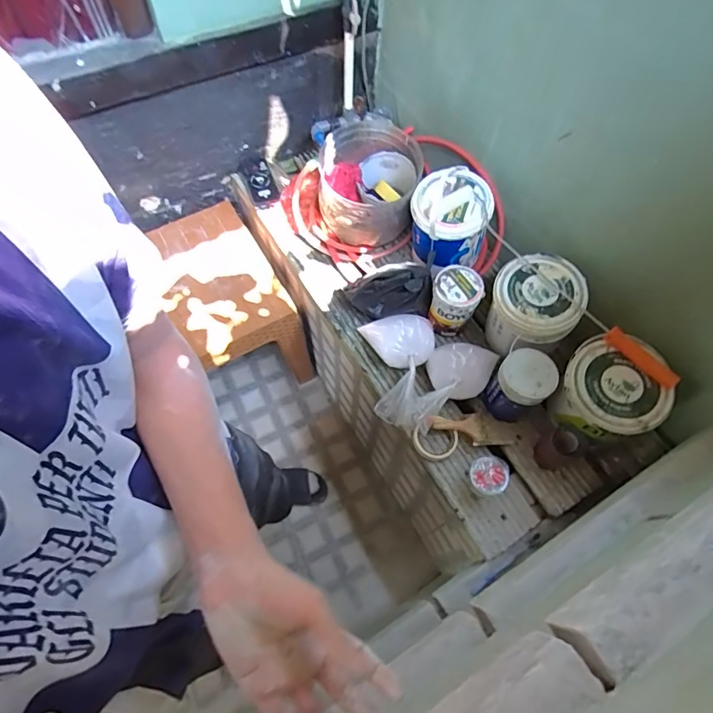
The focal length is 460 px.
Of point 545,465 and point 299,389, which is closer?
point 545,465

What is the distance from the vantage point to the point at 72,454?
307 mm

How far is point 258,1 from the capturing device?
96.0 cm

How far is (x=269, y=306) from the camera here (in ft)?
4.00

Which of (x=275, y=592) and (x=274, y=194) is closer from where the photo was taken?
(x=275, y=592)

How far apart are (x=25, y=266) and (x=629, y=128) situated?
1.19 meters

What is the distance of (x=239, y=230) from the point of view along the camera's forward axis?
1.32 metres

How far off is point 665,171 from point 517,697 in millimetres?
1120

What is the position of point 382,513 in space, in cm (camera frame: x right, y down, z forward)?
(8.3, 49.9, 144.4)

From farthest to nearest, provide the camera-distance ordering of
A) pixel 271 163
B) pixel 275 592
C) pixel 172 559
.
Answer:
1. pixel 271 163
2. pixel 172 559
3. pixel 275 592

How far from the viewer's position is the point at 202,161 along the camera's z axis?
121.9cm

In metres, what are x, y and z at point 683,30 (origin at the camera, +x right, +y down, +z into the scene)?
(0.512, -0.510, 0.713)

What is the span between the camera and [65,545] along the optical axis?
28.6 cm

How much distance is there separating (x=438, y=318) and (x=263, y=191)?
1.985 feet

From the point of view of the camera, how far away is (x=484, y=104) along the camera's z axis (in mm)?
1118

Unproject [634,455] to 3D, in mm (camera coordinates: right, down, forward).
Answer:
(600, 215, 982)

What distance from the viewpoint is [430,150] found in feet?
4.00

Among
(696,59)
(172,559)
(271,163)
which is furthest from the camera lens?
(271,163)

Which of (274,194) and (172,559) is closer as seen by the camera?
(172,559)

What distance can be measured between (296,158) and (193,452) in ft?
3.76

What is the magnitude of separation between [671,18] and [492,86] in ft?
1.34

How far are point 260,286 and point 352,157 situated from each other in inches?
16.22

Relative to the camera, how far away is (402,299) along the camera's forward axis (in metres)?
1.03
